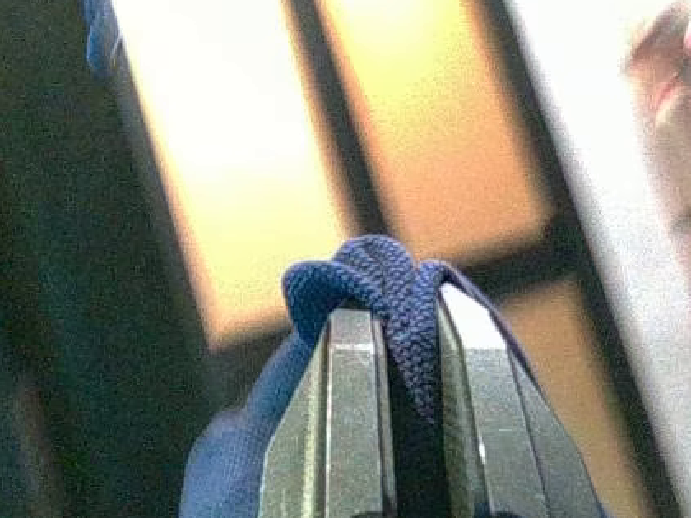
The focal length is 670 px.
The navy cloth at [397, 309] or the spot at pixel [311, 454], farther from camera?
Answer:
navy cloth at [397, 309]
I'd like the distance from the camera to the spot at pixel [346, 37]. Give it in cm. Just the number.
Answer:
96.2
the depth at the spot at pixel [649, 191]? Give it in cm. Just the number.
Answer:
103.1
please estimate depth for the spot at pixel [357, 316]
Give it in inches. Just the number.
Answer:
3.7
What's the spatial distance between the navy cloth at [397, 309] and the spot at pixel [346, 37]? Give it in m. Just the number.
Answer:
0.930
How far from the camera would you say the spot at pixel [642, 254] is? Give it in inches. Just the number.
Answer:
39.4
